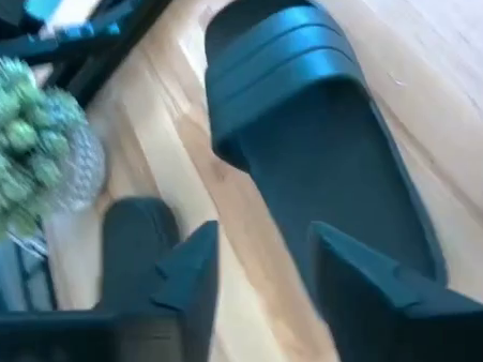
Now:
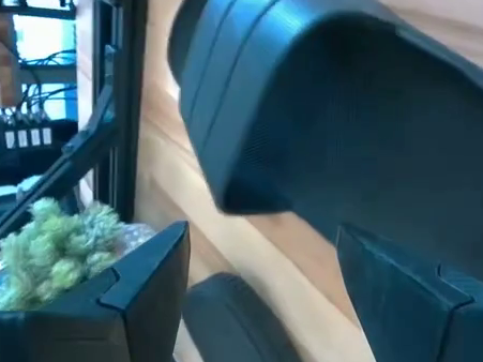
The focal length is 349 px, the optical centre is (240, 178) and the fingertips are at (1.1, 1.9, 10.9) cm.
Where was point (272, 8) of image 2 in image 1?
[315, 50]
